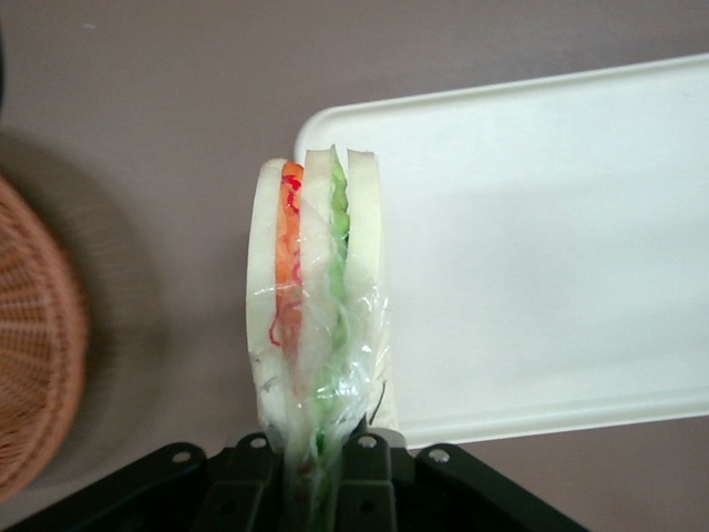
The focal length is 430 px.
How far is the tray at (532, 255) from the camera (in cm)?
33.3
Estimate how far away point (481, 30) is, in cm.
30.4
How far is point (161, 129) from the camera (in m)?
0.32
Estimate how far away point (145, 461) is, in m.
0.11
